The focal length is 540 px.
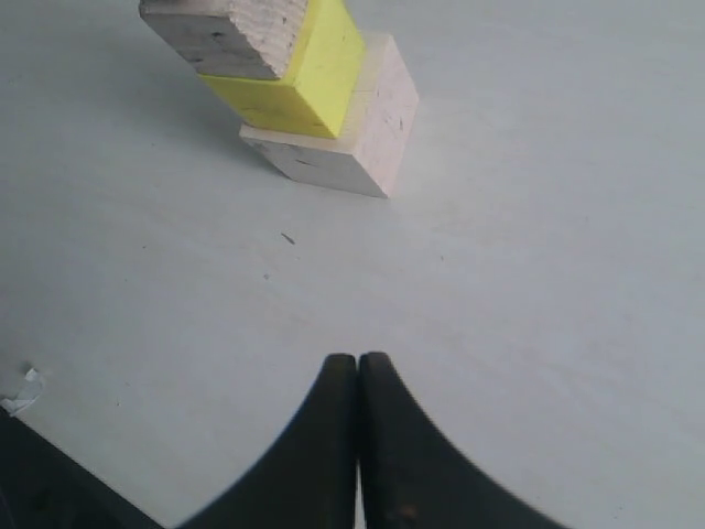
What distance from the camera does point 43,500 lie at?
1.387 feet

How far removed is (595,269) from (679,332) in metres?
0.05

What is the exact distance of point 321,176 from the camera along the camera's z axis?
37.8 cm

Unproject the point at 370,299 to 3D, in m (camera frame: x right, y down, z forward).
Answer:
(0.013, 0.039, 0.367)

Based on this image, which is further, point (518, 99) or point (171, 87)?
point (171, 87)

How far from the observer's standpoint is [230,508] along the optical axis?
0.204ft

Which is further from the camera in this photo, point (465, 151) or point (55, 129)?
point (55, 129)

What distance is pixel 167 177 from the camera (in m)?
0.46

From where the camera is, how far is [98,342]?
43.9 cm

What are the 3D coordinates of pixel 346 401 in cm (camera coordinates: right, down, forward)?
(-0.1, 2.7, 9.3)

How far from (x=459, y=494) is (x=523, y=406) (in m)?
0.27

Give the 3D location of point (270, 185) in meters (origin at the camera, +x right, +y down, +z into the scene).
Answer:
(-0.062, -0.043, 0.419)

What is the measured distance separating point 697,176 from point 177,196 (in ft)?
1.21

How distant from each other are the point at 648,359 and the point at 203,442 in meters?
0.29

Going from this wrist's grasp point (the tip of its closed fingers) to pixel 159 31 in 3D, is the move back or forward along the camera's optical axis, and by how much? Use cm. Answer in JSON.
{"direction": "forward", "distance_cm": 13.0}

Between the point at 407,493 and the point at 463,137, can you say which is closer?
the point at 407,493

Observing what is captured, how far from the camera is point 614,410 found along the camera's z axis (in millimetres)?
302

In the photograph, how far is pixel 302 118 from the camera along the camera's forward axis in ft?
0.98

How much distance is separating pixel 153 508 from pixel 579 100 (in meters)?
0.40

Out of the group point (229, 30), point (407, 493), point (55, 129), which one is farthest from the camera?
point (55, 129)

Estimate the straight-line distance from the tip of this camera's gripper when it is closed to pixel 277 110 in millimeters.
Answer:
212

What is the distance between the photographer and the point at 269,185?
419 mm

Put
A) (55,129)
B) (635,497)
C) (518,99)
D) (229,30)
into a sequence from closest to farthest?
(229,30)
(635,497)
(518,99)
(55,129)

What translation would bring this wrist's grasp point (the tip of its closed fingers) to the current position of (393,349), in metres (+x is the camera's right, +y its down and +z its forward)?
(0.026, 0.037, 0.233)

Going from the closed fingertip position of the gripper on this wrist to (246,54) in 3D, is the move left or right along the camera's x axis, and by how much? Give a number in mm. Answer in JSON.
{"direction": "left", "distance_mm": 49}

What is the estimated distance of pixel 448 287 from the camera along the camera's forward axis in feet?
1.15

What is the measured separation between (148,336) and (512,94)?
0.32 m
